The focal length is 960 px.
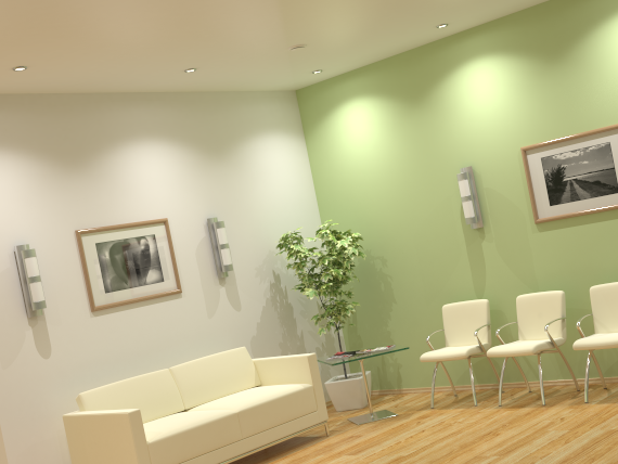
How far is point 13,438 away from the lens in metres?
7.36

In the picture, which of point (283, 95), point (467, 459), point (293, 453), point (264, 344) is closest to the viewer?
point (467, 459)

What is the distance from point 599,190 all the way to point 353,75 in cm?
286

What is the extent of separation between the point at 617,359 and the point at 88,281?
180 inches

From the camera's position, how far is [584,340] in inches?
303

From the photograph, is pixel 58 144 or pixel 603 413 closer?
pixel 603 413

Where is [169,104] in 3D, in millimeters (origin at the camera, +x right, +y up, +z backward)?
(-1306, 1191, -9056)

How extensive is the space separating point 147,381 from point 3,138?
2.29 meters

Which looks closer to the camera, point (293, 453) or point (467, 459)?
point (467, 459)

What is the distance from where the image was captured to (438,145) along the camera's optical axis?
9256mm

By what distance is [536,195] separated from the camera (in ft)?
28.3

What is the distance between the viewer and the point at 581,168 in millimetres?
8314

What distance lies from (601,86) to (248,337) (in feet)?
13.0

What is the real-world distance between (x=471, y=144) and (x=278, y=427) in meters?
3.20

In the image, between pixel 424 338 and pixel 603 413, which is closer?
pixel 603 413

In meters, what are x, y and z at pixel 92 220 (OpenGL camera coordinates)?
(-1.85, 0.10, -8.22)

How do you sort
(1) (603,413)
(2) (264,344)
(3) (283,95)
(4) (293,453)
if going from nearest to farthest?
(1) (603,413), (4) (293,453), (2) (264,344), (3) (283,95)

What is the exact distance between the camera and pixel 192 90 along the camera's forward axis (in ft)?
30.3

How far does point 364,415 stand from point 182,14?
4267 millimetres

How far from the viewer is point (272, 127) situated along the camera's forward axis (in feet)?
32.9

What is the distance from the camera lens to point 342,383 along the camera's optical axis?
945cm

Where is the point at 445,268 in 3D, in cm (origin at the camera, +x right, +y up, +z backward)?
(133, -36, -937)

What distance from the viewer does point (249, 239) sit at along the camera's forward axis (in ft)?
31.3
